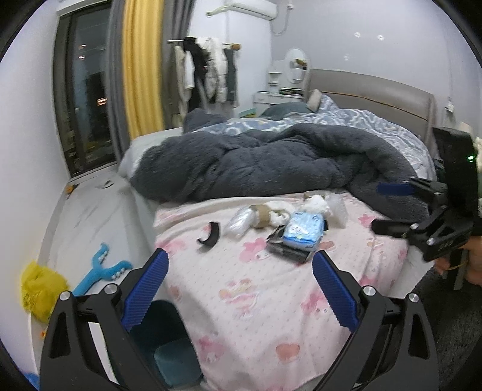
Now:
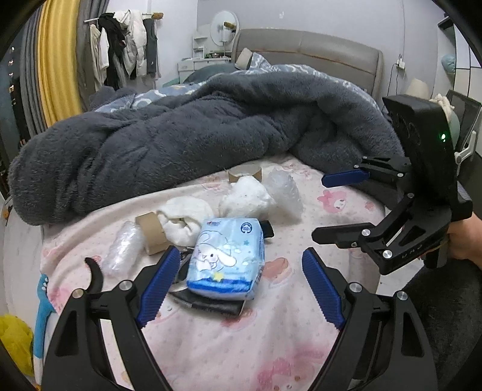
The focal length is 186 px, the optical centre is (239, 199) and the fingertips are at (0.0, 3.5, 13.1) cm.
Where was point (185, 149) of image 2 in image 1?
[279, 174]
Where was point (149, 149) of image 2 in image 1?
[255, 169]
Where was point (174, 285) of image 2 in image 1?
[275, 239]
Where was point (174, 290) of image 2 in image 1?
[274, 242]
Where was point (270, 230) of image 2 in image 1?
[326, 226]
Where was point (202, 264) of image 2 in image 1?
[291, 230]
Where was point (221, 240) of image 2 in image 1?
[302, 222]
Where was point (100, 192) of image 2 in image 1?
[219, 188]
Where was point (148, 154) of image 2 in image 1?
[254, 172]
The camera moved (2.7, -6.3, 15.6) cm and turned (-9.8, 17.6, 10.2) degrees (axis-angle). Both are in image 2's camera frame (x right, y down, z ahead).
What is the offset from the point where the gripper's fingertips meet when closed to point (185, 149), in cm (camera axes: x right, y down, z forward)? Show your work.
Match in image 1: (279, 174)
Lens distortion: too large to triangulate
Depth by eye ≈ 26.7 cm
Right of the camera ≈ -8.2 cm
Down from the camera ≈ -7.6 cm
Offset = (right, down, depth) - fingertips = (-8.2, -7.6, 26.7) - (0.0, 3.5, 13.1) = (-8.2, -11.1, 13.6) cm
Between the fingers? no
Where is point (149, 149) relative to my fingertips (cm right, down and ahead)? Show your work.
Match in image 1: (255, 169)
Lens distortion: too large to triangulate
Depth by eye ≈ 26.4 cm
Right of the camera ≈ -14.4 cm
Down from the camera ≈ -8.1 cm
Offset = (right, down, depth) - fingertips = (-14.4, -8.1, 26.4) - (0.0, 3.5, 13.1) = (-14.4, -11.6, 13.3) cm
Between the fingers? no
